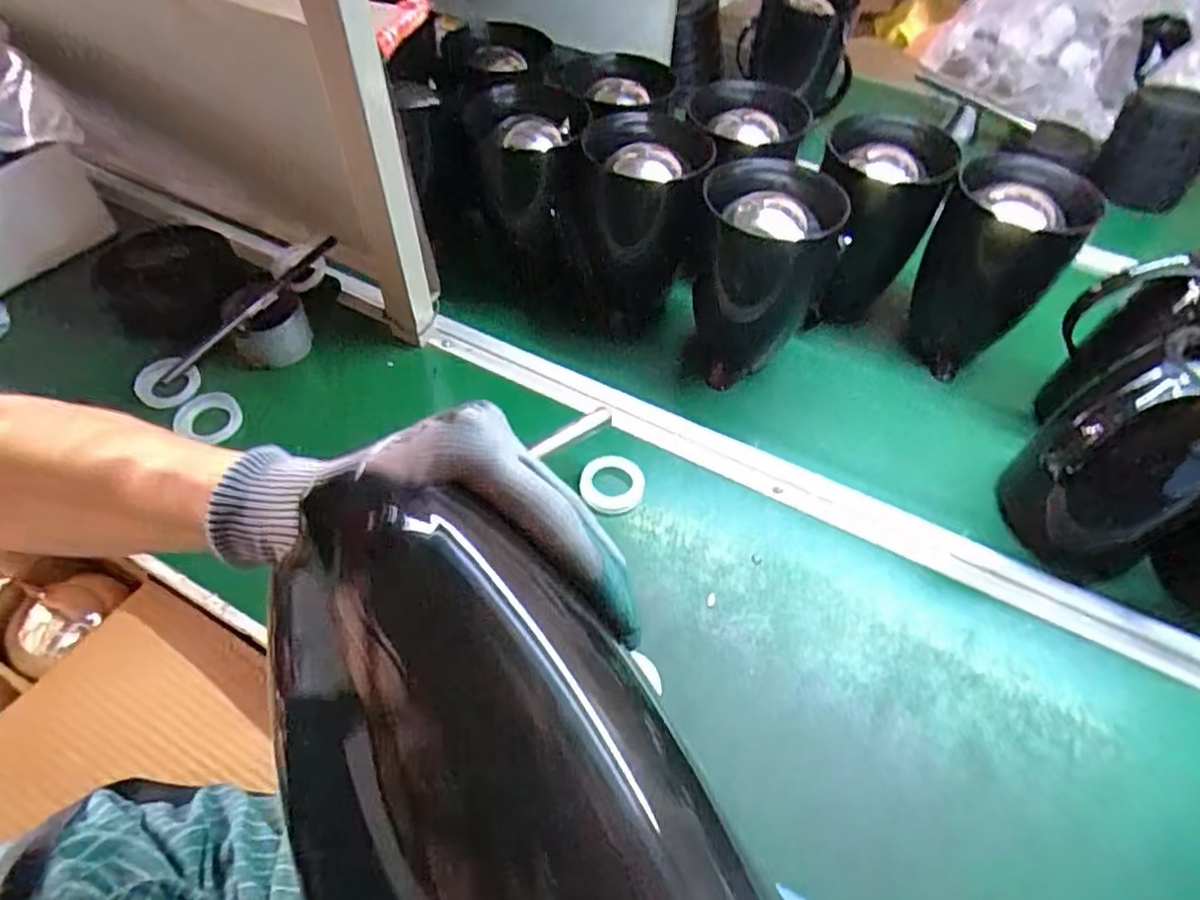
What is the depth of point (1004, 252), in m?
0.64
